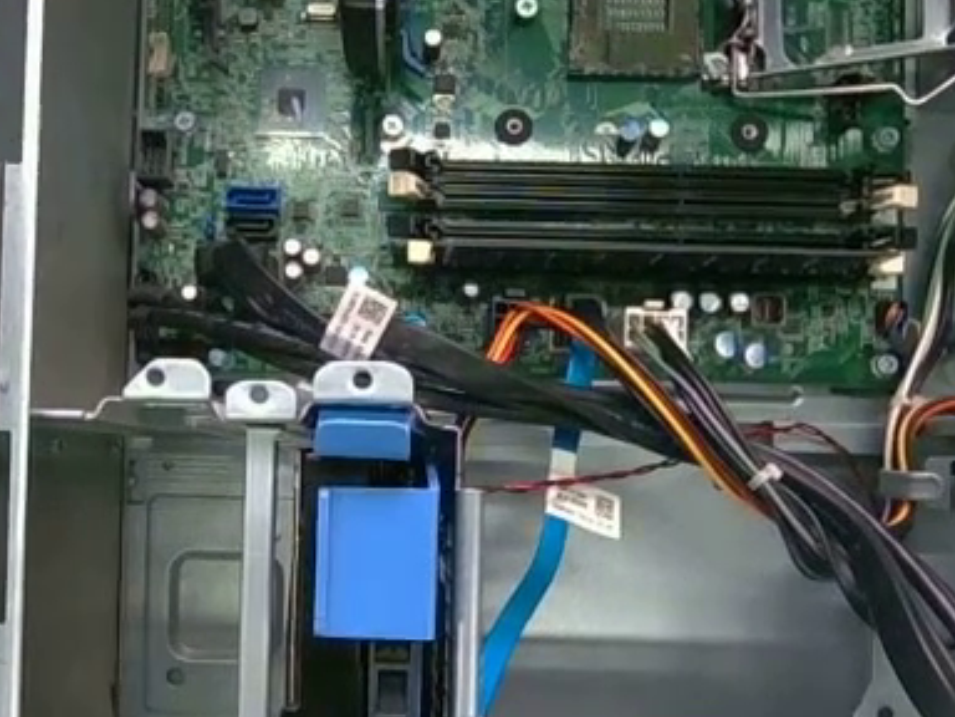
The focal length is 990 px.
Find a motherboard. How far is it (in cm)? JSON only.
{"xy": [446, 53], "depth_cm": 31.9}
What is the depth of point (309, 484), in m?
0.174
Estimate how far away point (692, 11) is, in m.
0.315
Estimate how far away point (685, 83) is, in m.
0.316
